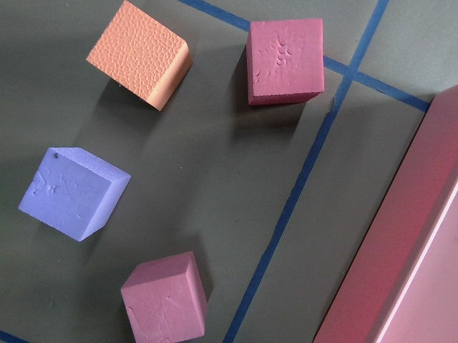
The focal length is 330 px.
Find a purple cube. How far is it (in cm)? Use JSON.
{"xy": [75, 189], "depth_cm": 28.1}
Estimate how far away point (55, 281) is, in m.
0.344
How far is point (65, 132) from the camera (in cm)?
33.4
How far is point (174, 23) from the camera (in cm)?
33.0
